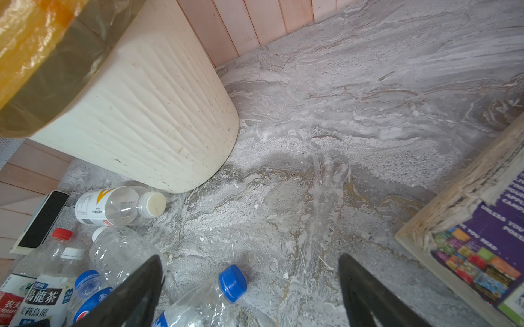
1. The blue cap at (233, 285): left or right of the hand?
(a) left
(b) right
a
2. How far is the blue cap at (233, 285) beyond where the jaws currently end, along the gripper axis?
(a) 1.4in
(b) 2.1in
b
